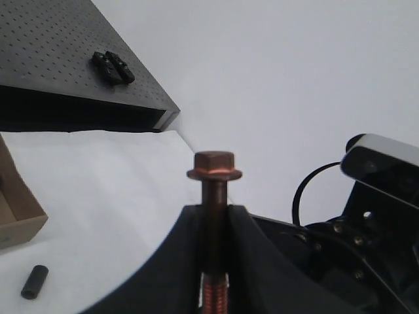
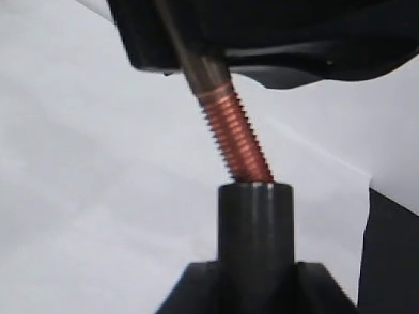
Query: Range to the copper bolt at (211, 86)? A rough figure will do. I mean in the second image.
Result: 120 mm
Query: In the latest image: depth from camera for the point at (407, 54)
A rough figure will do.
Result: 141 mm
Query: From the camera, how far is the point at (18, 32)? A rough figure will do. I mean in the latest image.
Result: 702 mm
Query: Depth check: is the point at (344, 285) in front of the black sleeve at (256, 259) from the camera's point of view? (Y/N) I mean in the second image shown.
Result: N
